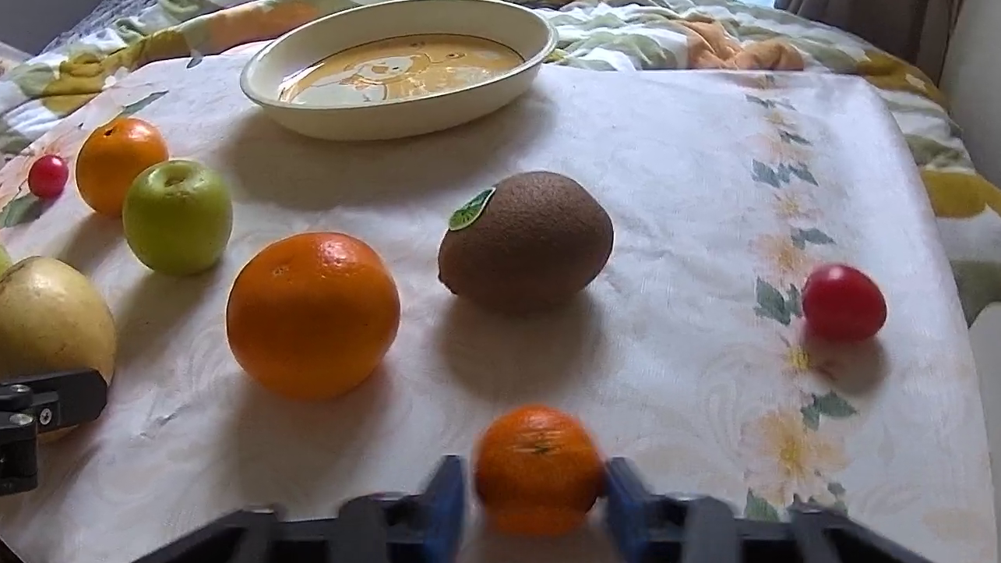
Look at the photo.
the small mandarin at (539,468) span across: 3.0 centimeters.
closer to viewer the kiwi at (527,242) vs the cream bowl at (399,111): The kiwi.
viewer distance to the small mandarin at (539,468): 12.6 centimeters.
